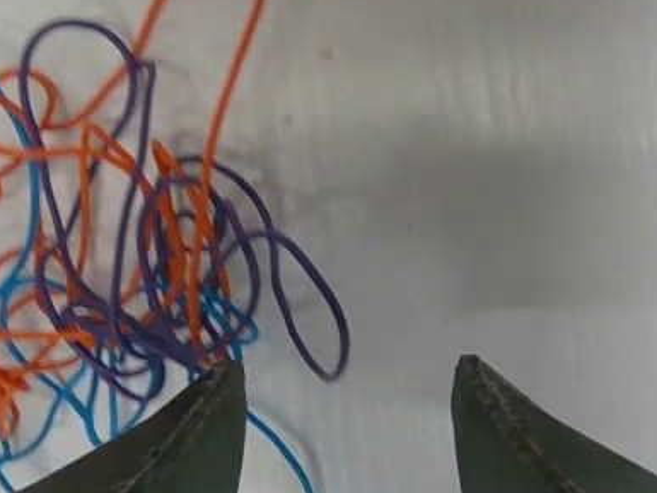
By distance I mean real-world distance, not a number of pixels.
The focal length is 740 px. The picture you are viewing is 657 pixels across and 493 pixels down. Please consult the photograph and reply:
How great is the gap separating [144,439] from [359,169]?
3.38 inches

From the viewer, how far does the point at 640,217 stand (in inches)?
5.93

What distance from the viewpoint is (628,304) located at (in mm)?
155

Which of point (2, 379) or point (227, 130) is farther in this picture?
point (2, 379)

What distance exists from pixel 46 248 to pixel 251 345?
6.1 cm

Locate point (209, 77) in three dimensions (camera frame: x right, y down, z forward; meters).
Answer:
(-0.028, -0.039, 0.173)

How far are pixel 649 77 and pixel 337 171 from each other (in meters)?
0.07

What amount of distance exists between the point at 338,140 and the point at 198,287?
1.97 inches

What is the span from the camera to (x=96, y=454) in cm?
9.6

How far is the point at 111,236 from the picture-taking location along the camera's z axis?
19.0cm

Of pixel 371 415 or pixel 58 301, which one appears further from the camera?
pixel 58 301

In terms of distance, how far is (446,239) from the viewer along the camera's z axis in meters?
0.16

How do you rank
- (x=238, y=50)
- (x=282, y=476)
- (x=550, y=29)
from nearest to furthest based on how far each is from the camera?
1. (x=550, y=29)
2. (x=238, y=50)
3. (x=282, y=476)

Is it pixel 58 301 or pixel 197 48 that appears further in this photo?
pixel 58 301

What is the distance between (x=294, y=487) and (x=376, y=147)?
0.09m

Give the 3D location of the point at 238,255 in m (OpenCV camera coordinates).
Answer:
(-0.022, 0.002, 0.180)

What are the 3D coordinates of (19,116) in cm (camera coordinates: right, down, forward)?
(-7.9, -3.3, 19.1)

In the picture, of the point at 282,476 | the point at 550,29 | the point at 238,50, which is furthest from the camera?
the point at 282,476

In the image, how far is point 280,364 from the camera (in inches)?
7.20

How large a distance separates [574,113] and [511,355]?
54mm

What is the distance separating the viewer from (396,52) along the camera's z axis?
6.26 inches

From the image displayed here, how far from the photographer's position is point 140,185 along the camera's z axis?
184 millimetres

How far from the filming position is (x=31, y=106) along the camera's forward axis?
0.19 metres
